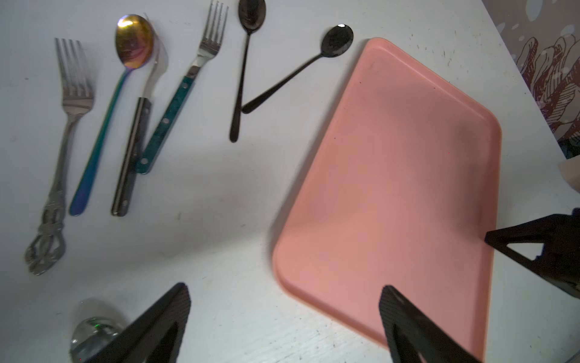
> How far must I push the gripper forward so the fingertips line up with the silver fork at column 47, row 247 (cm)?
roughly 7 cm
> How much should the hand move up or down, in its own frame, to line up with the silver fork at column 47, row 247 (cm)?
4 cm down
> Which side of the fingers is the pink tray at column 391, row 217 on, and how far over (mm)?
134 mm right
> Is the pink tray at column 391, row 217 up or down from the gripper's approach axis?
down
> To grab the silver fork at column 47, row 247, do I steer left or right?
left
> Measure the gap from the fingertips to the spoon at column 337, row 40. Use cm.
roughly 33 cm
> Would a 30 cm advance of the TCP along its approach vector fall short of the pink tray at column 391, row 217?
no
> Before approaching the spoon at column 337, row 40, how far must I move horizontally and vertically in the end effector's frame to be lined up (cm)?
8 cm right, 12 cm up
